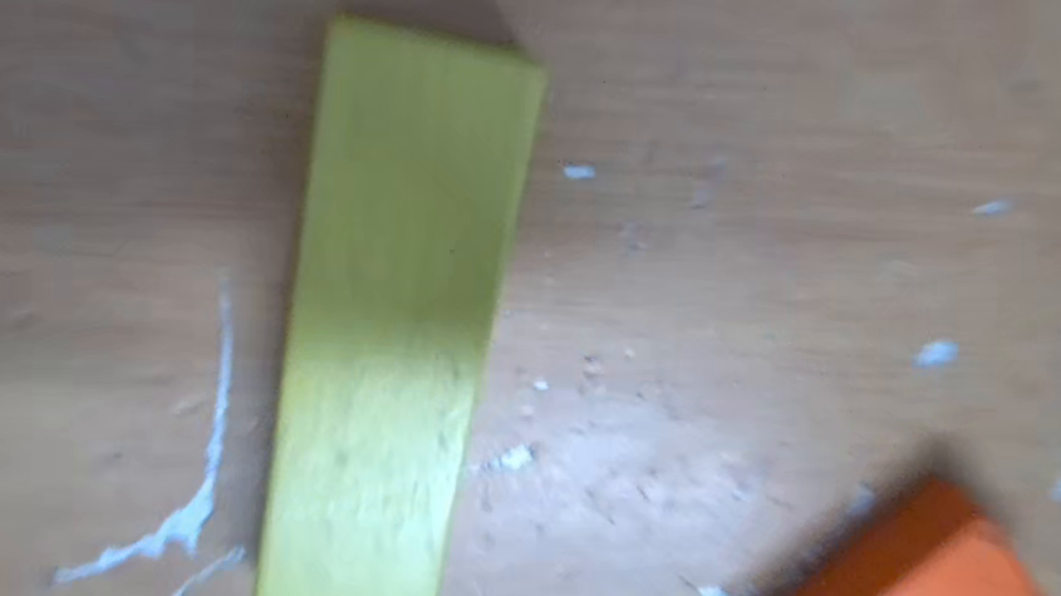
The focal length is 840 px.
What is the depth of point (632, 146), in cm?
12.9
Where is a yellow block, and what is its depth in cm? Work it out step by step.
Position in the image: (430, 103)
Edges: (289, 324), (483, 365)
Size in the image = sqrt((483 - 289)^2 + (365 - 324)^2) = 198 px
Physical size: about 2.8 cm
Distance = focal length * physical size / size in the image = 840 * 2.8 / 198 = 11.9 cm
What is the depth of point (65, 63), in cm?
11.3
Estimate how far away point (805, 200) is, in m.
0.136
